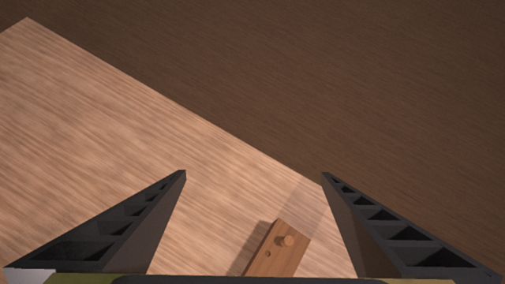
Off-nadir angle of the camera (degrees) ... 27
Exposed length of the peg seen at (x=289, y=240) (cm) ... 2
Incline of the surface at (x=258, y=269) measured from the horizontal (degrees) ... 0
